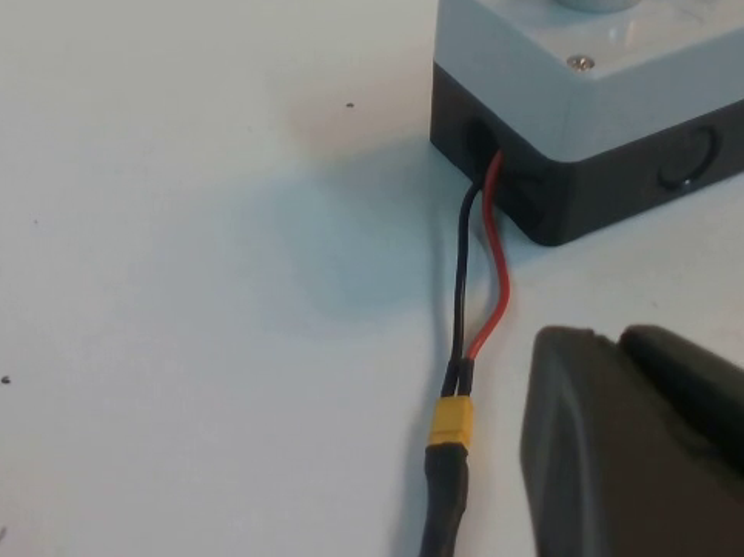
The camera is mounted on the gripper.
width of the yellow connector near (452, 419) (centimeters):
1.0
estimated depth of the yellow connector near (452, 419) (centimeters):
24.7
